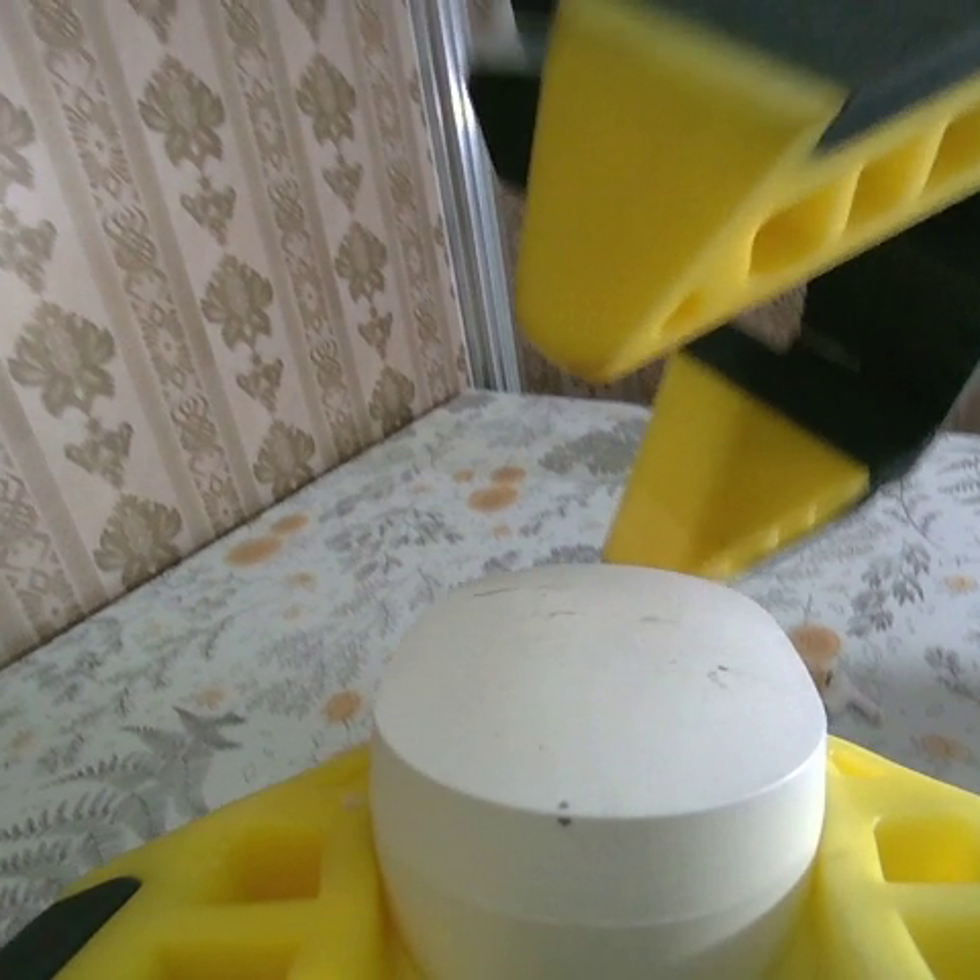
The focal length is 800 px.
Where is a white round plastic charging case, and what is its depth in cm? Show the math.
Position in the image: (601, 740)
Edges: (372, 772), (823, 772)
Size in pixels = 823 - 372 = 451 px
Real size ~ 3.5 cm
Distance = focal length * real size / size in pixels = 800 * 3.5 / 451 = 6.2 cm
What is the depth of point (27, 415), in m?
0.494
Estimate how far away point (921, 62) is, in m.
0.072
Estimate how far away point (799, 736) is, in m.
0.061
